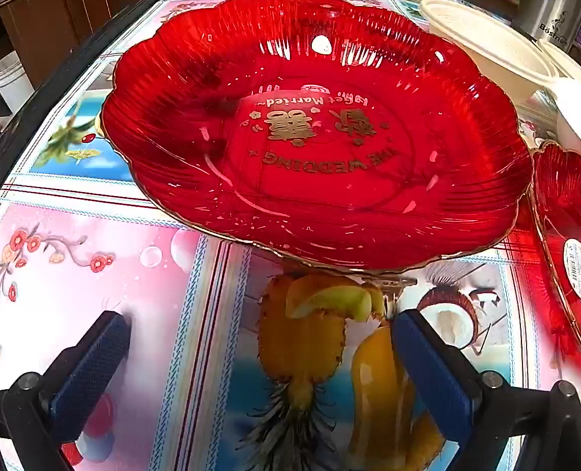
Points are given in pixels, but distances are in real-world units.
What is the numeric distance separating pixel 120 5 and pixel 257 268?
4.768 feet

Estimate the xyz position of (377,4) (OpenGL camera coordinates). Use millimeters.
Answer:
(117, 284, -303)

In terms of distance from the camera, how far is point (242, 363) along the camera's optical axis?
0.106 metres

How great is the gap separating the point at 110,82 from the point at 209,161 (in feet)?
0.420

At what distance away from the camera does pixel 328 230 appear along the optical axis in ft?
0.413

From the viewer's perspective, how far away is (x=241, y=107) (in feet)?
0.558

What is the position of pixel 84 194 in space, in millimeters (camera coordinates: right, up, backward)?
(-105, 20, -135)

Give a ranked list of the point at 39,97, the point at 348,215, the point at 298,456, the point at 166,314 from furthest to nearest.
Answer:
the point at 39,97, the point at 348,215, the point at 166,314, the point at 298,456

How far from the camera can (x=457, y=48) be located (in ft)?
0.478

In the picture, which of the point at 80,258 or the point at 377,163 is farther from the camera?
the point at 377,163

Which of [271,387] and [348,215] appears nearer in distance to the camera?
[271,387]

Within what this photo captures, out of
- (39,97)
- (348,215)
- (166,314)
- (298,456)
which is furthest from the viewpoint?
(39,97)

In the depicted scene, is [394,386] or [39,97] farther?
[39,97]

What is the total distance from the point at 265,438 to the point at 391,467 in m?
0.049

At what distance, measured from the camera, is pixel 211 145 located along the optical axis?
15.3cm

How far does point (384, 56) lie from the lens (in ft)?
0.575

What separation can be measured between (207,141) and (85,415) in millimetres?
136

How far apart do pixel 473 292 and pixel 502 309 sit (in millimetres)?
20

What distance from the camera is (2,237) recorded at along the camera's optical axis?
11.6 centimetres

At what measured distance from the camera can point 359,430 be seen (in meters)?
0.096

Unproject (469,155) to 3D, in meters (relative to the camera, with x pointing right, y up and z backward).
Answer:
(0.097, 0.041, -0.145)

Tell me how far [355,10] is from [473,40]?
18.9 cm

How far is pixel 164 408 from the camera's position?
0.307 feet
